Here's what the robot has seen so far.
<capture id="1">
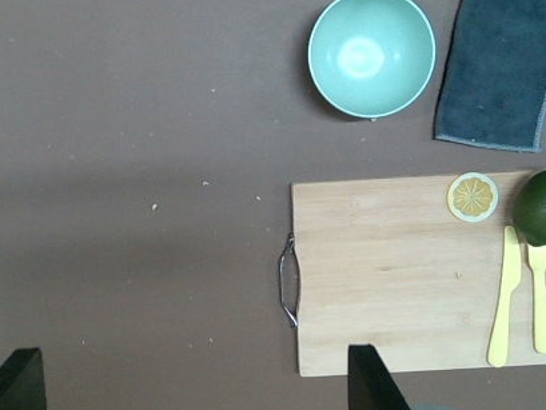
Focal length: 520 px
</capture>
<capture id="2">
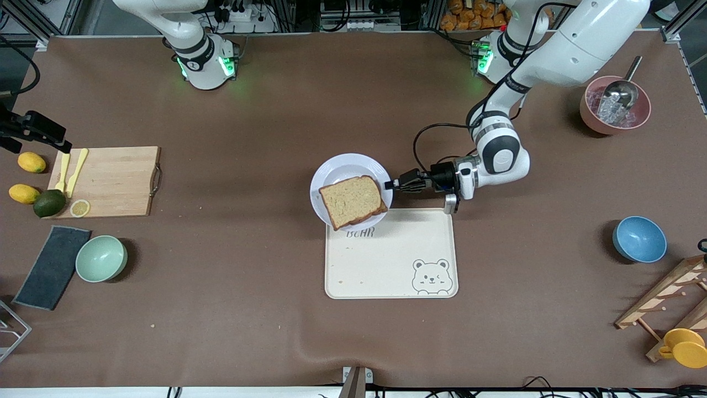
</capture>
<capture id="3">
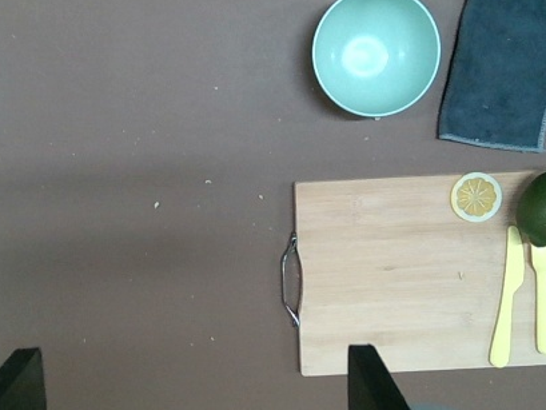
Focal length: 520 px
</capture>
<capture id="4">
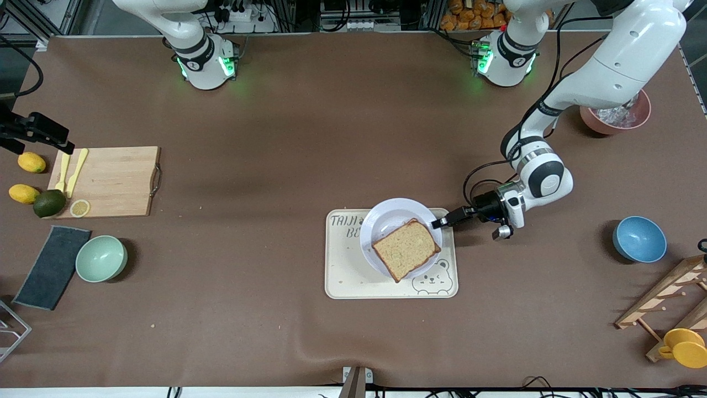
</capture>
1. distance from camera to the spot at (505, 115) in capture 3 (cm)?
60.3
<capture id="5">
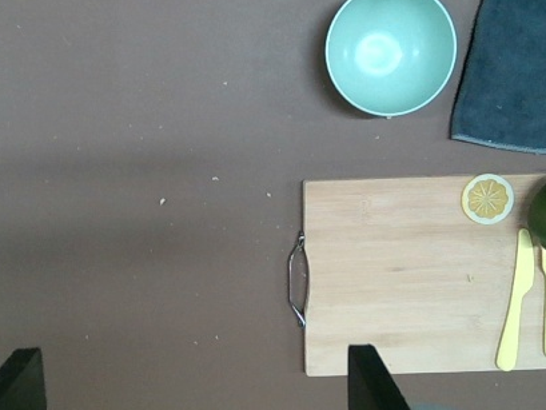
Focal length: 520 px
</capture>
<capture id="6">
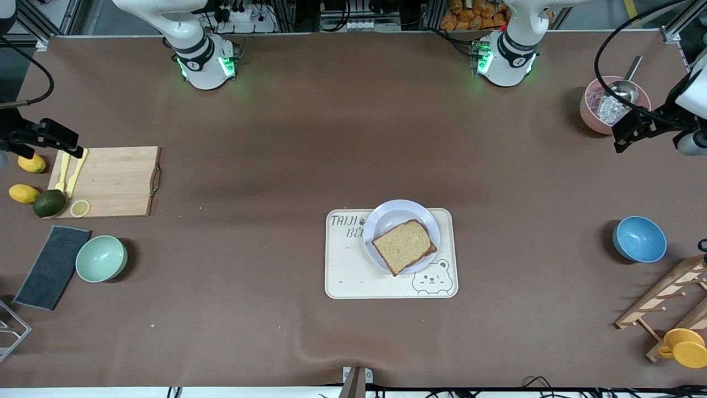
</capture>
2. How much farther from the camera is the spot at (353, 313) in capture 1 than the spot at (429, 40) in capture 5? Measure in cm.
8.8
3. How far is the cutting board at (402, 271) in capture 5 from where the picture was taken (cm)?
61.6
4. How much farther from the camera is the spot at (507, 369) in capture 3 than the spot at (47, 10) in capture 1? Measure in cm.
12.2
